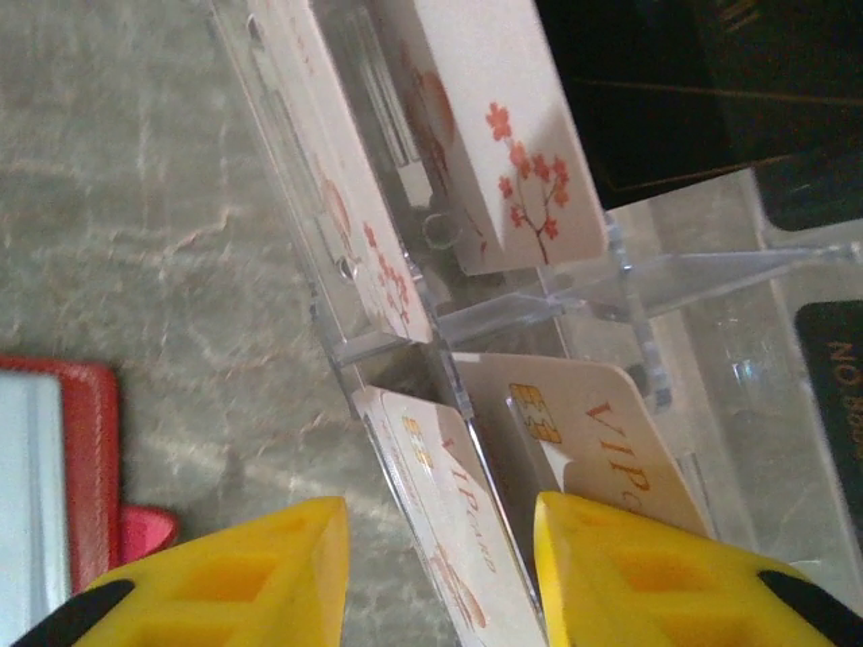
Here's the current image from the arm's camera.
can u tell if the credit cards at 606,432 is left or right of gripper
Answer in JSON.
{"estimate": "right"}
